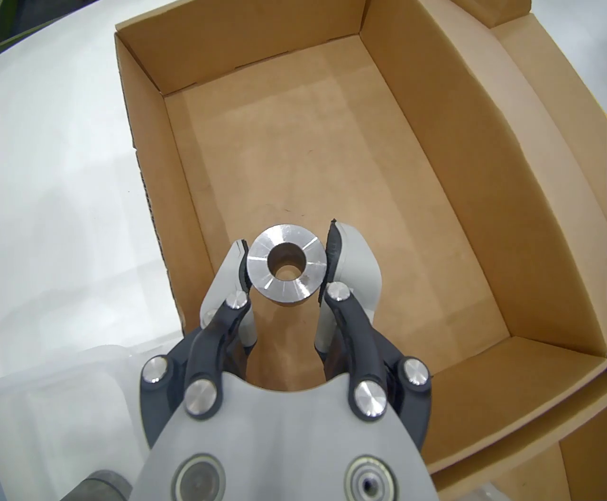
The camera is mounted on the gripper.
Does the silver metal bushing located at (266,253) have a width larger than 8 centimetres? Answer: no
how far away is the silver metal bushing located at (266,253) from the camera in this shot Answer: 11.1 centimetres
